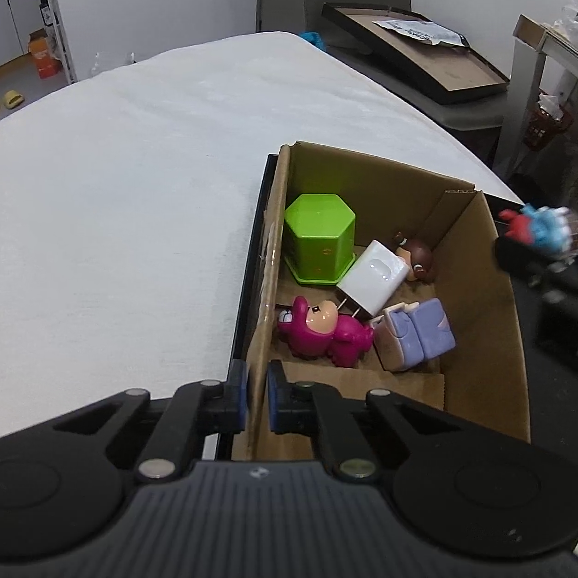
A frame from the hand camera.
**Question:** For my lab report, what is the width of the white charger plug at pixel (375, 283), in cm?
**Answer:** 3.8 cm

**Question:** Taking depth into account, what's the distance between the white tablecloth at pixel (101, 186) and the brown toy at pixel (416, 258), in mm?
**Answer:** 329 mm

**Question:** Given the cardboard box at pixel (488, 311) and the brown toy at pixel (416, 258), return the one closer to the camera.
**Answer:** The cardboard box

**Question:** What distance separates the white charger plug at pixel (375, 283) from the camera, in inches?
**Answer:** 9.7 in

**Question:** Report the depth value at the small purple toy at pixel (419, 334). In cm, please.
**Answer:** 21.3 cm

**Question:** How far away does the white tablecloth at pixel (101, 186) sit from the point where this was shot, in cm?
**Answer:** 34.4 cm

